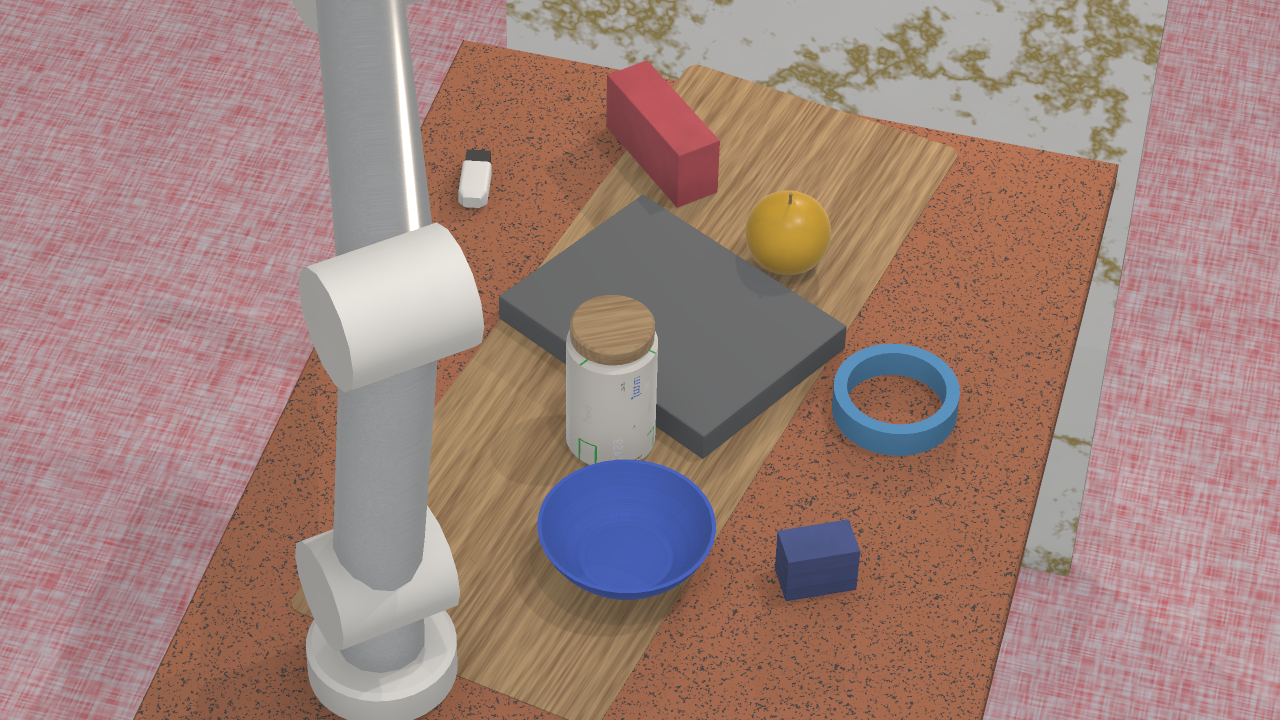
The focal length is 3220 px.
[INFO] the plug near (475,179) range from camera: 2.62 m
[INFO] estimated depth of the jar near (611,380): 2.34 m
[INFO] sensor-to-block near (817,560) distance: 2.31 m
